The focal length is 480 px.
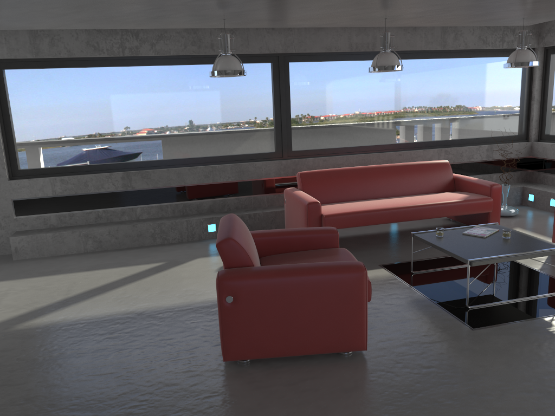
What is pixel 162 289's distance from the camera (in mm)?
4836

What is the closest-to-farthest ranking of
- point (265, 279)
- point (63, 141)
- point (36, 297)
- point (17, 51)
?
1. point (265, 279)
2. point (36, 297)
3. point (17, 51)
4. point (63, 141)

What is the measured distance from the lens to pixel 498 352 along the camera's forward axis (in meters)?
3.37

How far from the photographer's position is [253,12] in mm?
4593

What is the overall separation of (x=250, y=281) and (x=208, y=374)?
27.5 inches

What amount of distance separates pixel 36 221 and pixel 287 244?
12.7 ft

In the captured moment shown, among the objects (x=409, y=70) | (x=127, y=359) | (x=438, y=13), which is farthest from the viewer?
(x=409, y=70)

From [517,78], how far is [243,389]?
7096mm

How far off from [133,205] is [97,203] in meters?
0.47

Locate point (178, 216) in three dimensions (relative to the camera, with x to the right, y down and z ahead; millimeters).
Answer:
(-1379, 117, 6699)

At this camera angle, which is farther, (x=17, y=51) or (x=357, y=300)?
(x=17, y=51)

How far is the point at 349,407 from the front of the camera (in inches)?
112

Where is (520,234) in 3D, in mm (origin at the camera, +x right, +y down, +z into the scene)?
(2379, 257, 4703)

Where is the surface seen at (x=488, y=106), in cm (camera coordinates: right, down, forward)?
(342, -164, 780)

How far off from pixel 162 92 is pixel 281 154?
186cm

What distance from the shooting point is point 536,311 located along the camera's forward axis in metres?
3.99

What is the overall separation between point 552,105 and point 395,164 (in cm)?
316

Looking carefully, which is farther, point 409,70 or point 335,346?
point 409,70

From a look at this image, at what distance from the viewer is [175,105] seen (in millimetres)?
6595

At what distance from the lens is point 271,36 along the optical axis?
6.58 meters

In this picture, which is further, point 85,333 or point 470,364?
point 85,333

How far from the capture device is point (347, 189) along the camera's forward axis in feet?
20.9

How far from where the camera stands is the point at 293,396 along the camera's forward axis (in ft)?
9.77
